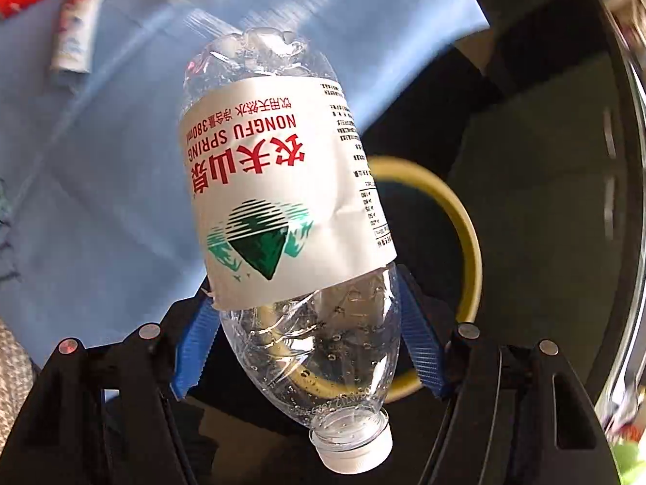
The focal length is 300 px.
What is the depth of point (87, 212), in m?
0.153
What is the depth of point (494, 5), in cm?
117.0
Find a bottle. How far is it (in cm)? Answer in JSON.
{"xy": [292, 228], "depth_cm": 7.8}
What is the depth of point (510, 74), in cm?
88.7
